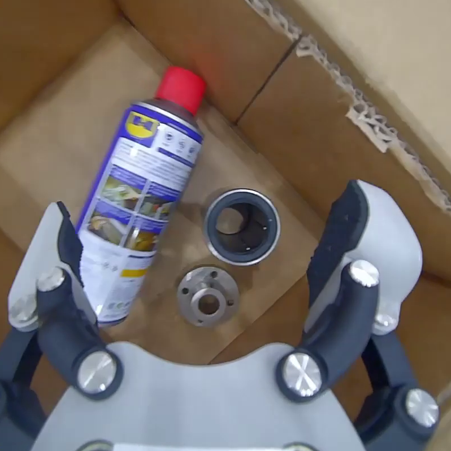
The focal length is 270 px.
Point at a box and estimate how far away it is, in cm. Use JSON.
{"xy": [402, 49], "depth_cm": 8.7}
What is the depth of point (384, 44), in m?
0.087
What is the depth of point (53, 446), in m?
0.046
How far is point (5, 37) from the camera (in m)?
0.169
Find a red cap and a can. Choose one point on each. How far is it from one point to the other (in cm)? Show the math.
Red cap: at (181, 86), depth: about 19.6 cm
Can: at (141, 182), depth: about 18.2 cm
Offset in the image plane: about 7.4 cm
Depth offset = 19.6 - 18.2 = 1.4 cm
Straight-line distance = sqrt(offset in the image plane^2 + depth offset^2) = sqrt(7.4^2 + 1.4^2) = 7.5 cm
